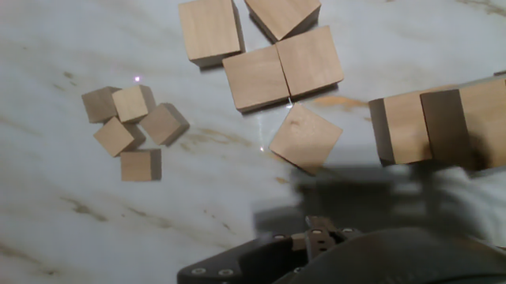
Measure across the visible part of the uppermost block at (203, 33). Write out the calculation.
Real size ≈ 5.0 cm
Endpoints: (184, 37), (239, 26)
Size in the image = √((239 − 184)² + (37 − 26)²) = 56 px
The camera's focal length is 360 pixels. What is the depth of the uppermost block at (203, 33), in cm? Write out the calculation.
Depth = focal length × real size ÷ size in the image = 360 × 5.0 ÷ 56 = 32.1 cm
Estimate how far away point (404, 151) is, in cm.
30.5
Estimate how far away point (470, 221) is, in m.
0.362
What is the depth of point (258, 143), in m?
0.371
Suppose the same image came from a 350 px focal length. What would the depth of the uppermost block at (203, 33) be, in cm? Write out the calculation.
Depth = focal length × real size ÷ size in the image = 350 × 5.0 ÷ 56 = 31.2 cm
